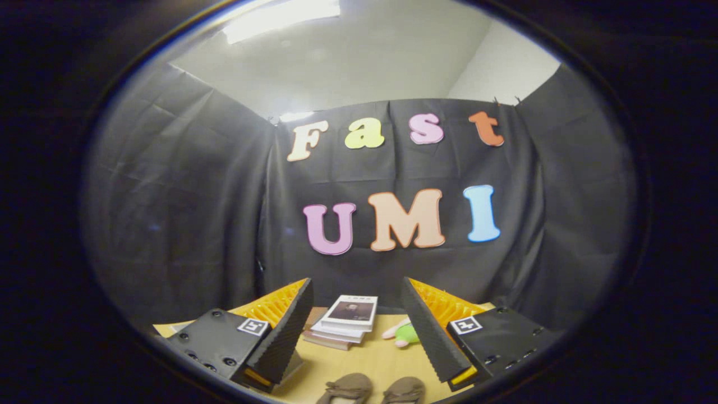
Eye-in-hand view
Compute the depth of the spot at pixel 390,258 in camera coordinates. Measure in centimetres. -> about 88.5 centimetres
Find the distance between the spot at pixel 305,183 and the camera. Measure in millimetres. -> about 1090 millimetres
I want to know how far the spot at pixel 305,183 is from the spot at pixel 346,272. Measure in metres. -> about 0.651 metres
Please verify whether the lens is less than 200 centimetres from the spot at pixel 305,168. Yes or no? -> yes
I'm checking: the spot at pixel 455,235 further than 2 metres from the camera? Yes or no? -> no
